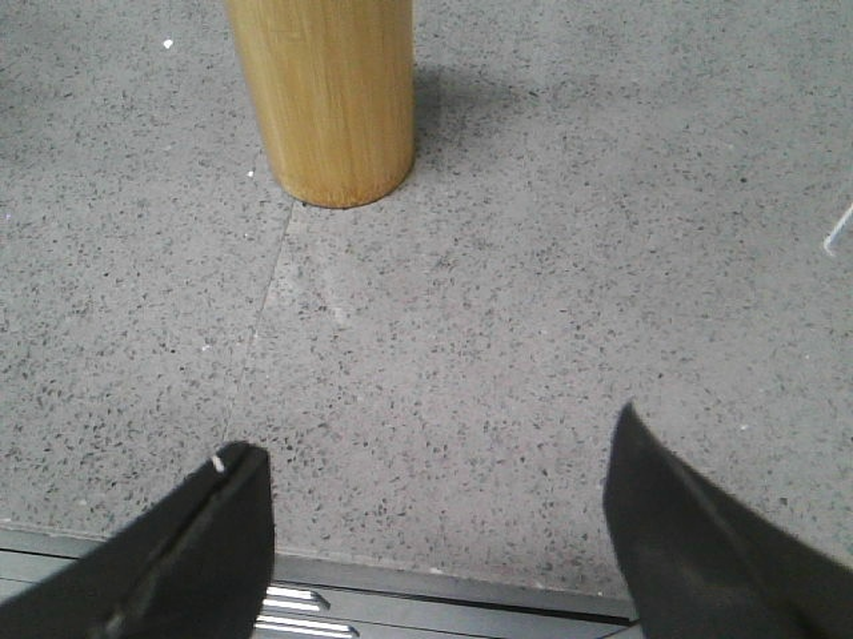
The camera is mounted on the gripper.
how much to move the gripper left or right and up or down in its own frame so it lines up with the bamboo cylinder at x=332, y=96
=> 4.3 cm left, 5.5 cm up
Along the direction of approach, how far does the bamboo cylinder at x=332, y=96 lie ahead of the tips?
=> About 20.0 cm
